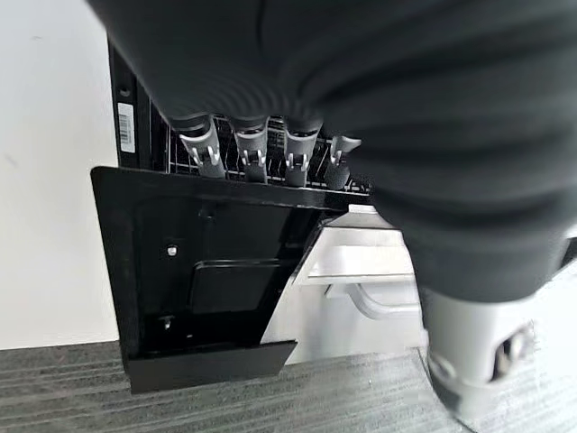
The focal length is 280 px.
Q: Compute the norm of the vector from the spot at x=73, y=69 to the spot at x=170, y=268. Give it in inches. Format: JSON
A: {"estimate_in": 10.6}
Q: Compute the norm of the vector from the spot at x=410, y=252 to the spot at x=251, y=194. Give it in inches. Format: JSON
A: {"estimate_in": 4.0}
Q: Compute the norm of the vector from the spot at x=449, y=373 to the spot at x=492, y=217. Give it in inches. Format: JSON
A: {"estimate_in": 2.7}
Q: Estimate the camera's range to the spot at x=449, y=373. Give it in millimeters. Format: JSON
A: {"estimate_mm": 101}
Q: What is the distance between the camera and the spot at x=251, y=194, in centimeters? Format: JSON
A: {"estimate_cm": 16.1}
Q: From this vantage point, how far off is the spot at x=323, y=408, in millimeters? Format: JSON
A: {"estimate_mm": 670}
